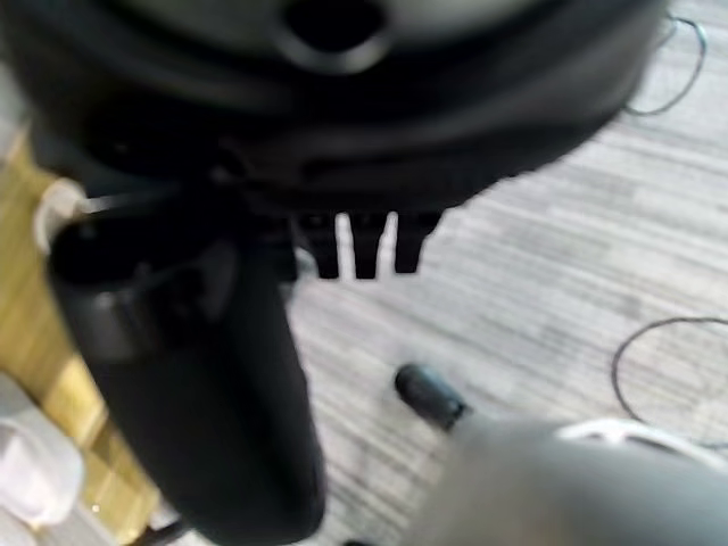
**Question:** Looking at this photo, would you say point column 7, row 265 is nearer to the camera than point column 104, row 345?
**Answer:** No

**Question:** For this image, determine the depth of point column 139, row 371. Use cm. Digits only.
**Answer:** 6.6

**Question:** please estimate depth for point column 381, row 521
Use cm. Digits only.
**Answer:** 53.0

**Question:** Let me know the depth of point column 89, row 176. Use cm. Digits only.
**Answer:** 6.3

**Question:** Camera distance of point column 113, row 365? Use cm. Digits only.
**Answer:** 6.4

**Question:** Can you tell how far point column 73, row 339 is from the camera? Use cm. Digits only.
**Answer:** 6.4

